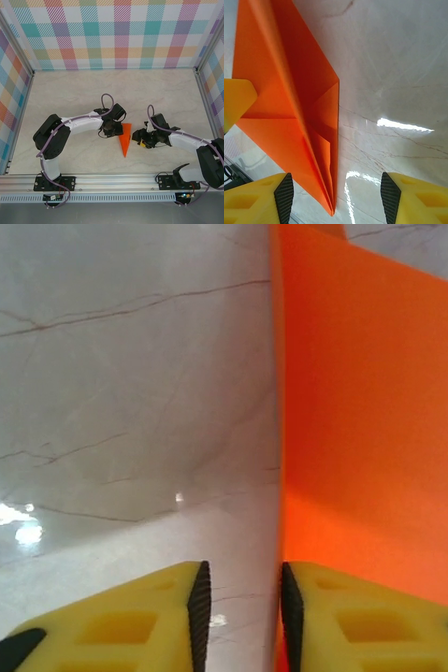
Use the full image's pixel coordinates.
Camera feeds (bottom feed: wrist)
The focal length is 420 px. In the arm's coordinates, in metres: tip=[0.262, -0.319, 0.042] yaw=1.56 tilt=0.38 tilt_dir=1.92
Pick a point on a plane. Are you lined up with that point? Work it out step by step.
Plane: pixel (409, 432)
Going straight down, the gripper lands at: (213, 526)
Error right in the image ≈ 0.056 m
Error up in the image ≈ 0.022 m
Image right, in the arm's axes = (cos(yaw), sin(yaw)) = (cos(1.56), sin(1.56)) = (0.011, 1.000)
Image up, in the arm's axes = (-sin(yaw), cos(yaw)) = (-1.000, 0.011)
Move = error right × image right + error up × image up = 0.056 × (0.011, 1.000) + 0.022 × (-1.000, 0.011) = (-0.021, 0.056) m
Target = tip + move = (0.262, -0.319) + (-0.021, 0.056) = (0.241, -0.263) m
Distance to move = √((-0.021)² + 0.056²) = 0.060 m
Lined up (within 0.02 m)? 0.060 ≥ 0.02, so no
